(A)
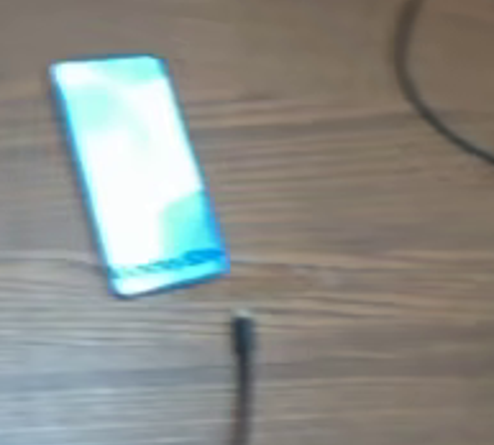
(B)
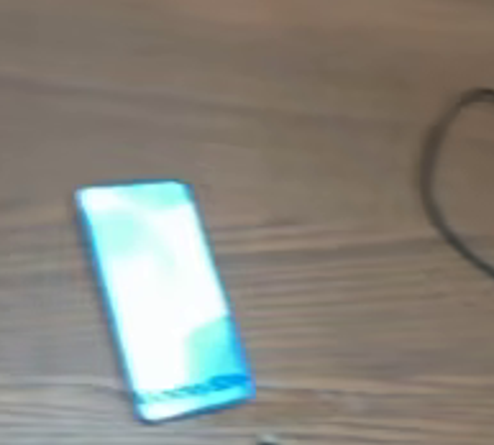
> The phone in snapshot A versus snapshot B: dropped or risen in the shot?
Risen.
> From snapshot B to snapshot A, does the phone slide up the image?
Yes.
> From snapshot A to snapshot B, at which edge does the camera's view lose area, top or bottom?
Bottom.
